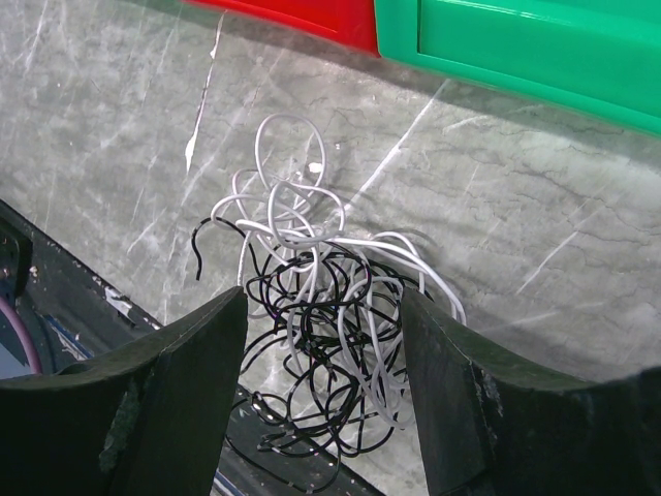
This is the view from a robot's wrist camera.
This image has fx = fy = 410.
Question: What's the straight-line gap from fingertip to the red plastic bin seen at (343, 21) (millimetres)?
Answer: ~97 millimeters

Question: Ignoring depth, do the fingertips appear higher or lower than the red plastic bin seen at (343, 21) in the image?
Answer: lower

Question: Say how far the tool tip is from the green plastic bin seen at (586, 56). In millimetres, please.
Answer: ~107 millimeters

